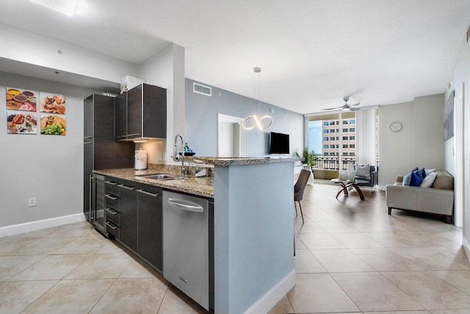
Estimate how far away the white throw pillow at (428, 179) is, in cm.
393.0
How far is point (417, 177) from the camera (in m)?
4.035
